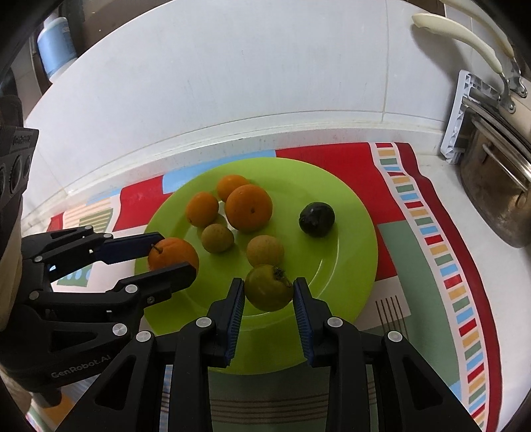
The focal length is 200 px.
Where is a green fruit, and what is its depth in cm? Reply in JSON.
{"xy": [268, 288], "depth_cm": 10.7}
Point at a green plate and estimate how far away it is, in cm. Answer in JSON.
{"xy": [338, 264], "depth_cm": 14.8}
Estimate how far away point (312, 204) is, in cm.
16.7
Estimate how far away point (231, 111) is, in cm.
21.7
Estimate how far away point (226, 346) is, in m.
0.069
